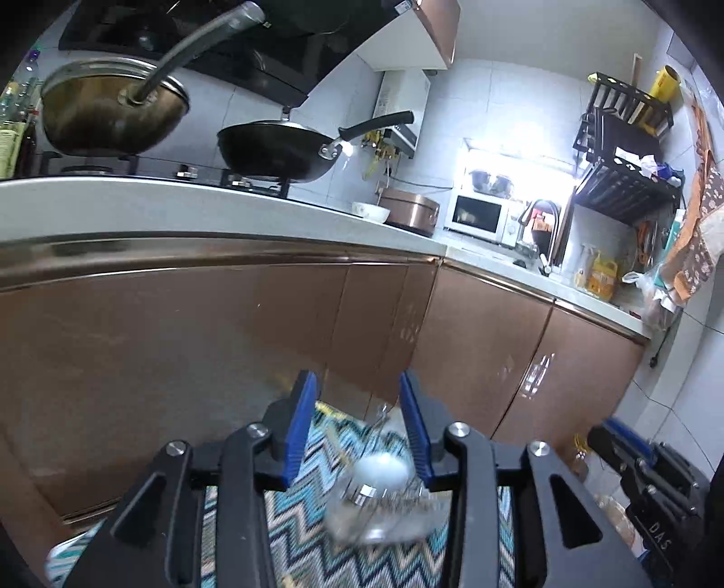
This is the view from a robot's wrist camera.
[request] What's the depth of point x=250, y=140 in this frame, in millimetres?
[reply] ~479 millimetres.
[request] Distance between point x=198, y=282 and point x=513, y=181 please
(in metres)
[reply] ~1.575 metres.
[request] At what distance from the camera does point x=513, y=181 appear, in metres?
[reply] ~1.253 metres.
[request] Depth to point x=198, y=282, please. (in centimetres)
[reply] ~25.3 centimetres.
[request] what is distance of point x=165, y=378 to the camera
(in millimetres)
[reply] ~244 millimetres.
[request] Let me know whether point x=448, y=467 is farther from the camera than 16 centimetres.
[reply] Nope.
